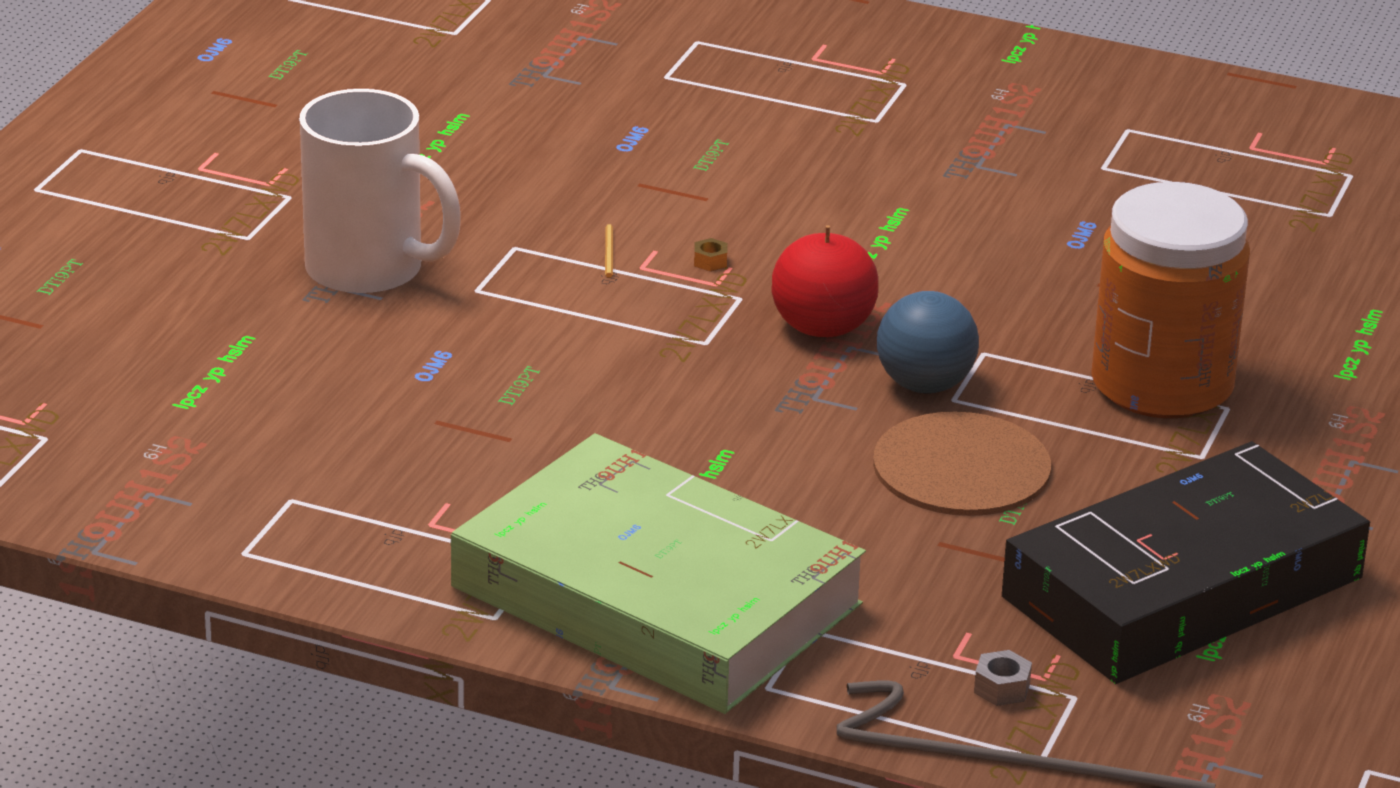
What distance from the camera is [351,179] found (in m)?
2.17

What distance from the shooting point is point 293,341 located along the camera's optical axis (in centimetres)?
216.3

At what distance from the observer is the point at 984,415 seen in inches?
82.99

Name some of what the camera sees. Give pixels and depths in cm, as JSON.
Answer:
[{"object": "mug", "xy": [368, 192], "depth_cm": 217.5}, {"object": "jar", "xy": [1171, 300], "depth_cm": 207.0}]

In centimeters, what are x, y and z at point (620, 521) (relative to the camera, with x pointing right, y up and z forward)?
(-4.1, -6.5, 196.0)

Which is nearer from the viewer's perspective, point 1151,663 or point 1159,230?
point 1151,663

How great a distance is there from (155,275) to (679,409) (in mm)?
332

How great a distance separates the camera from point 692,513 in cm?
196.8

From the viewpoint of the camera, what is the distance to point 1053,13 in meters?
3.91

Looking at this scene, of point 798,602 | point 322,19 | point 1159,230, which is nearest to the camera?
point 798,602

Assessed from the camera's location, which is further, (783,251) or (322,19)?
(322,19)

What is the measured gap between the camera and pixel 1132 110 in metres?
2.42

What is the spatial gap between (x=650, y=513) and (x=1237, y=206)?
1.249 ft

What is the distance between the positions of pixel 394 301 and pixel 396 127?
102mm

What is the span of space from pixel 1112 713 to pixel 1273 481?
7.27 inches

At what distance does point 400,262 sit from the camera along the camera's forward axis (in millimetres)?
2210

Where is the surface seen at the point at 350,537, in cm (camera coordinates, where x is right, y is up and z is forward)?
(-18.3, -7.5, 200.0)

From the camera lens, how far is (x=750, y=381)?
2.14 metres
